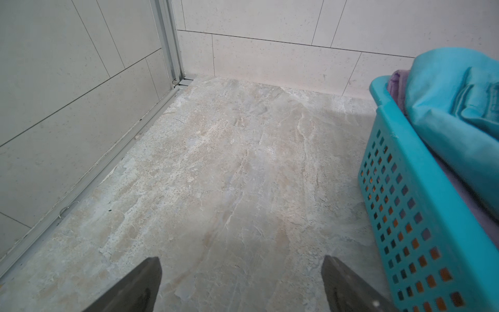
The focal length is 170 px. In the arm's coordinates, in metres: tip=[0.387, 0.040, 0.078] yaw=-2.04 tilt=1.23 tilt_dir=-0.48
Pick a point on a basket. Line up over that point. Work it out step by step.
Basket: pixel (405, 210)
Spot straight below the gripper: (243, 285)
Offset right in the image ≈ 0.118 m
Offset up in the image ≈ 0.033 m
Image right, in the arm's axes = (cos(yaw), sin(yaw)) = (cos(-2.04), sin(-2.04)) = (-0.452, -0.892)
Image up, in the arm's axes = (-sin(yaw), cos(yaw)) = (0.892, -0.452)
Move = offset right × image right + offset up × image up = 0.118 × (-0.452, -0.892) + 0.033 × (0.892, -0.452) = (-0.024, -0.120) m
New position = tip + move = (0.387, 0.040) + (-0.024, -0.120) = (0.363, -0.080) m
Distance to move = √((-0.024)² + (-0.120)²) = 0.122 m
Lined up before moving (within 0.02 m)? 0.122 ≥ 0.02, so no
